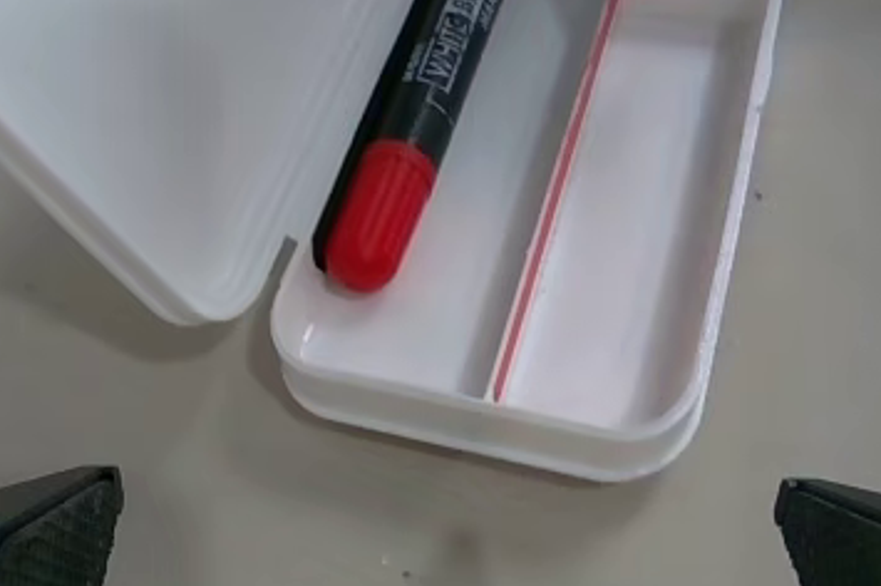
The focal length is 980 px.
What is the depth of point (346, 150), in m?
0.216
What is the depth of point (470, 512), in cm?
19.3
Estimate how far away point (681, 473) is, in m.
0.188
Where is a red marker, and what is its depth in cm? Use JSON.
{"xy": [395, 177], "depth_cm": 21.1}
